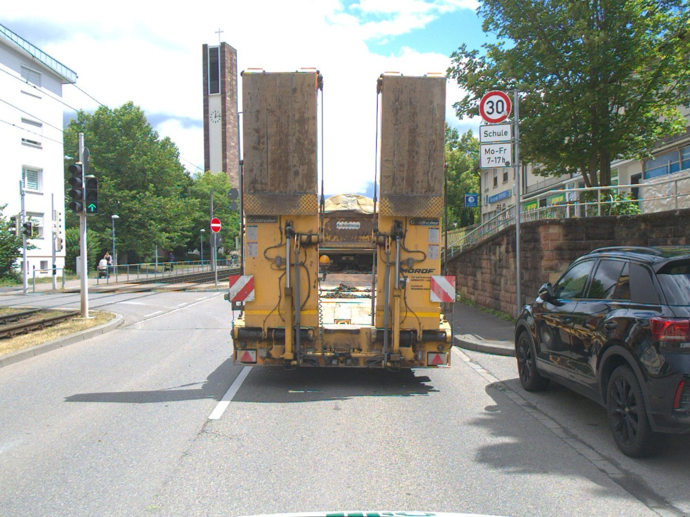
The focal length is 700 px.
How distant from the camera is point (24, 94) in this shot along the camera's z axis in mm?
40943

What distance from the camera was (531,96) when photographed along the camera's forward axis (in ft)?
49.2

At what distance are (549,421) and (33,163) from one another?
136 ft

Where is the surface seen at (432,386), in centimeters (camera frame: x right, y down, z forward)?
(101, 142, 811)

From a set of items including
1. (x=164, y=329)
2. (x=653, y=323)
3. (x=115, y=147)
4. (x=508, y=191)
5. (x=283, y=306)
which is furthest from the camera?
(x=115, y=147)

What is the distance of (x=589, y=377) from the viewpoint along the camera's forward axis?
6268 mm

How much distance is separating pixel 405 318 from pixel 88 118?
5431 centimetres

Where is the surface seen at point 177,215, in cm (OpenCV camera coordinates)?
(-1451, -357, 6011)

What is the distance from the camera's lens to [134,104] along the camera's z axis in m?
57.0

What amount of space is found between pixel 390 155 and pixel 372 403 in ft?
8.40

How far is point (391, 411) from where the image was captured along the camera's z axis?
7.07 metres

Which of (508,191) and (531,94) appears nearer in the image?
(531,94)

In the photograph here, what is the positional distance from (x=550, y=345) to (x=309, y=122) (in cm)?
339

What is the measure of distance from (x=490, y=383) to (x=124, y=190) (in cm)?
5335

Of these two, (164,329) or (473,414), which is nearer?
(473,414)

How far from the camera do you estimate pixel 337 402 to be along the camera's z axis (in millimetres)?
7401

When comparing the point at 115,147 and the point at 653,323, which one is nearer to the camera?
the point at 653,323

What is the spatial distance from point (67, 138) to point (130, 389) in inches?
1998

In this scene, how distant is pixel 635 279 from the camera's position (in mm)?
5311

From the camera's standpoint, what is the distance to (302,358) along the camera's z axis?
25.2 feet

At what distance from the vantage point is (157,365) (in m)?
9.54

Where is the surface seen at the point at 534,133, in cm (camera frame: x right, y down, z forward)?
(419, -265, 1542)

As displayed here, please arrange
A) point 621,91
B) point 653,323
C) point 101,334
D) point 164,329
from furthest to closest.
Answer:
point 621,91
point 164,329
point 101,334
point 653,323
